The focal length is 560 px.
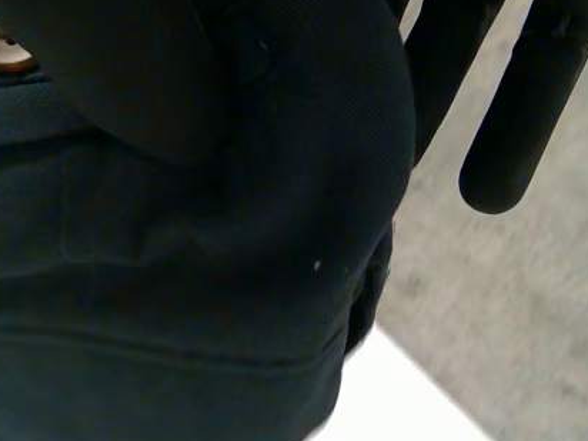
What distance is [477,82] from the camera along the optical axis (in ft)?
2.052

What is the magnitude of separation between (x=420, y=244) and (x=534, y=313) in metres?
0.149

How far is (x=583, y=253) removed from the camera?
0.593m

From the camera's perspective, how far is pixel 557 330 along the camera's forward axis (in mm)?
614

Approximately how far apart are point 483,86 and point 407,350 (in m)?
0.330

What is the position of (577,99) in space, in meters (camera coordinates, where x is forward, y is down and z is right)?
(0.581, -0.130, 0.303)

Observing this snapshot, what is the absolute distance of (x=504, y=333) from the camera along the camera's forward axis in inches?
25.27

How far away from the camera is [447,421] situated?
633mm

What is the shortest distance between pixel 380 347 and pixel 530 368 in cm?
17.1

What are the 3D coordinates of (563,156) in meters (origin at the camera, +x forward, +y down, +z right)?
(0.593, -0.069, 0.292)

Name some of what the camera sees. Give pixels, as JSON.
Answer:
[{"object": "cloth", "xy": [123, 286]}]

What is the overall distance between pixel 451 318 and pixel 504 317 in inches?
2.41

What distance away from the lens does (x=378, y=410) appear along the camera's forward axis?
573mm

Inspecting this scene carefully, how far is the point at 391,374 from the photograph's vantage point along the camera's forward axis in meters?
0.642

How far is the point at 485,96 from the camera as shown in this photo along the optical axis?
62.4cm

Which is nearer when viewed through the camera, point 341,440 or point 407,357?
point 341,440
